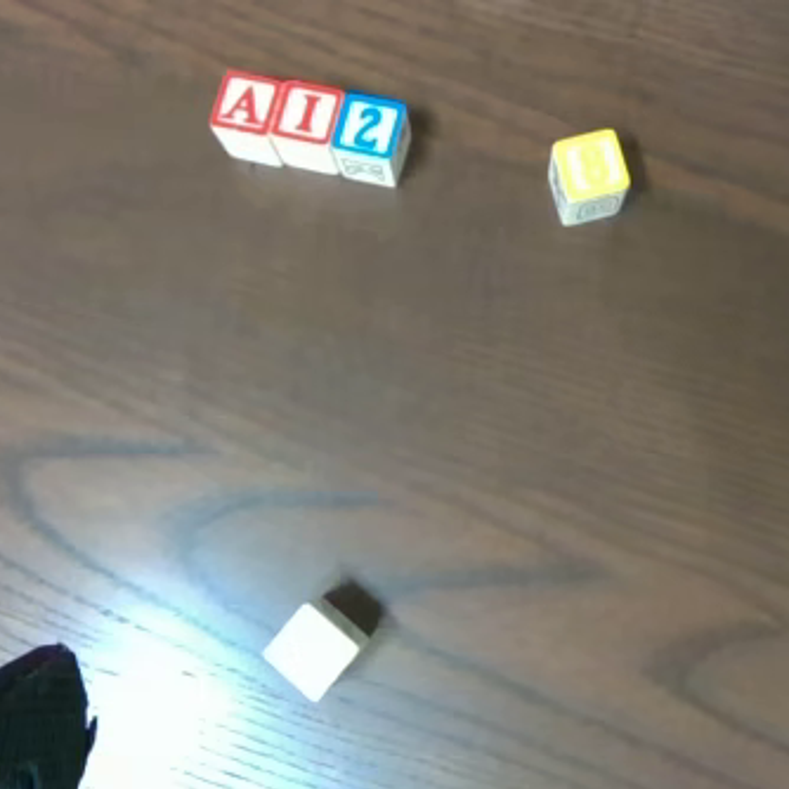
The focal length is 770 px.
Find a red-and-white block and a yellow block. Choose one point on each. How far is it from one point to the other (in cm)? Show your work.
Red-and-white block: at (246, 107), depth ≈ 36.3 cm
Yellow block: at (587, 154), depth ≈ 35.1 cm
Difference across the image ≈ 16.2 cm
Depth difference = 36.3 - 35.1 = 1.2 cm
Straight-line distance = √(difference across the image² + depth difference²) = √(16.2² + 1.2²) = 16.2 cm
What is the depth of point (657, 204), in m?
0.377
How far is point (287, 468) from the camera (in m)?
0.367
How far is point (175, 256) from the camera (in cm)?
38.7
